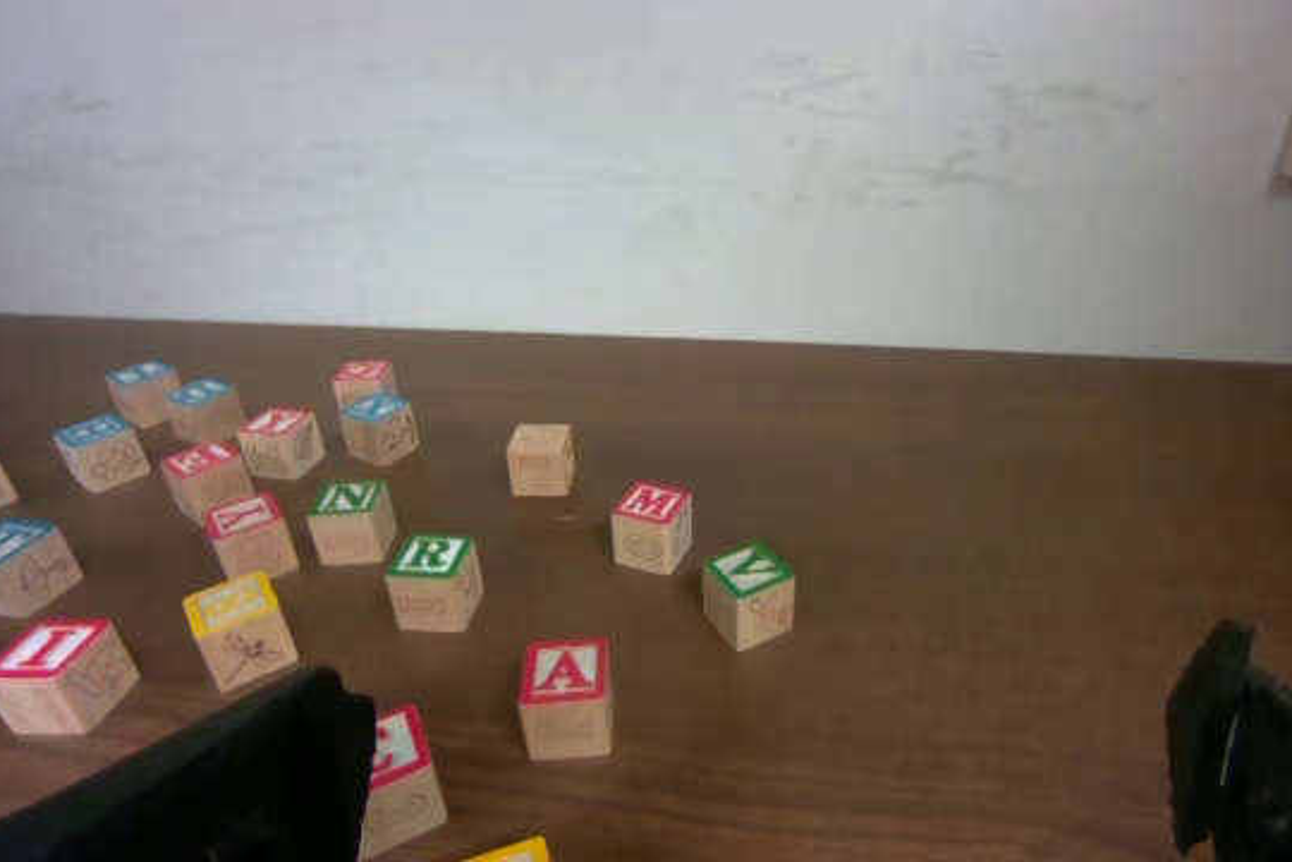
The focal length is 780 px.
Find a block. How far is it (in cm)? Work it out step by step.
Position in the image: (63, 674)
Opposite edges: (24, 633), (99, 720)
Size in the image = √((99 − 24)² + (720 − 633)²) = 115 px
Actual size ≈ 4.4 cm
Depth = focal length × actual size ÷ size in the image = 780 × 4.4 ÷ 115 = 29.8 cm
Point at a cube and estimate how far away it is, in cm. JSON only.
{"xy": [235, 614], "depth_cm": 30.8}
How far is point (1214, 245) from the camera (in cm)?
55.8
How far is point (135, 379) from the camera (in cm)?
49.2
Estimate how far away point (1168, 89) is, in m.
0.511
